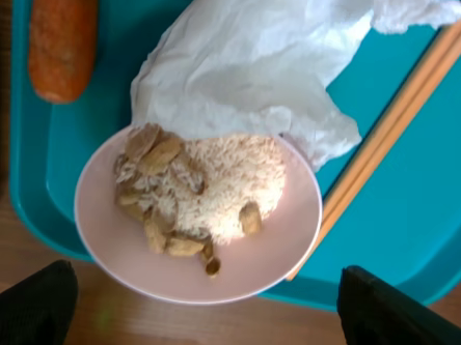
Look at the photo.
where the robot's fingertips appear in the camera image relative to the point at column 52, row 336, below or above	Above
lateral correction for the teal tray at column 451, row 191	Right
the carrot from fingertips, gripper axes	2.3 inches to the left, then 2.4 inches up, then 3.1 inches forward
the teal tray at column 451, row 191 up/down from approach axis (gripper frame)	1.5 inches down
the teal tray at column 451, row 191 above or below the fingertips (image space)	Above
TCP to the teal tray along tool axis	4.4 inches
